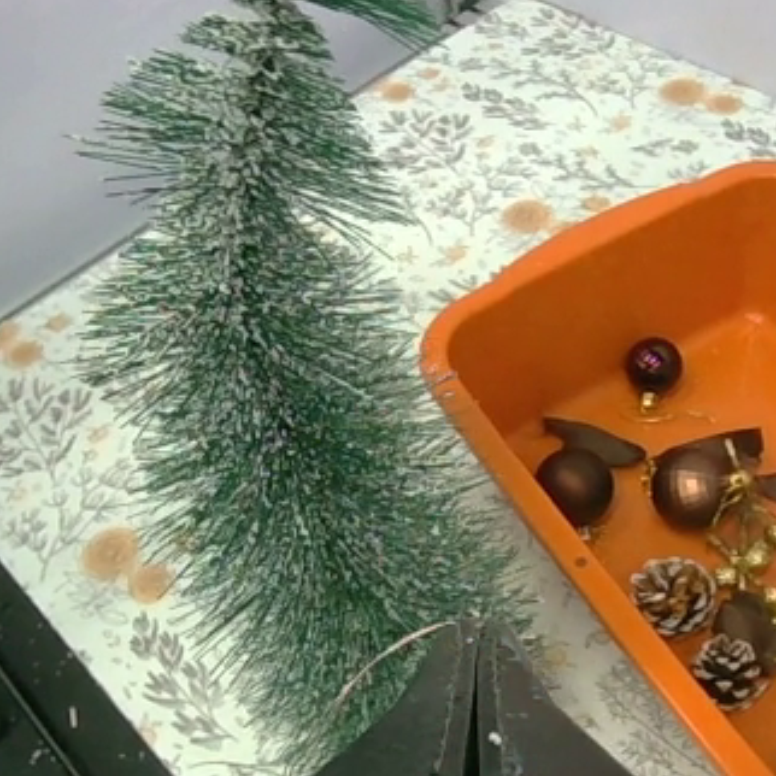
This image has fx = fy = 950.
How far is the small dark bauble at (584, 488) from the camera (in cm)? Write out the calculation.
Actual size ≈ 4.5 cm
Endpoints: (555, 453), (604, 513)
Apparent size = √((604 − 555)² + (513 − 453)²) = 77 px
Depth = focal length × actual size ÷ apparent size = 950 × 4.5 ÷ 77 = 55.5 cm
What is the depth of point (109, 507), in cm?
63.3
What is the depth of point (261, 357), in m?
0.28
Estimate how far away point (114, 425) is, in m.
0.67
